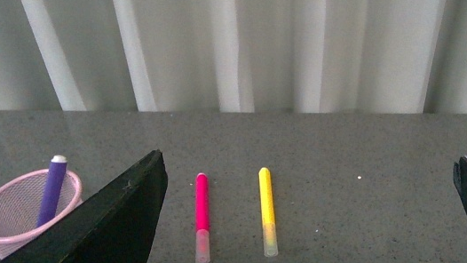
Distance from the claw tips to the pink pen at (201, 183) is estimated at 41.2 centimetres.
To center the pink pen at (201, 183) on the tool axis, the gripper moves 11.1 centimetres to the left and 28.9 centimetres down.
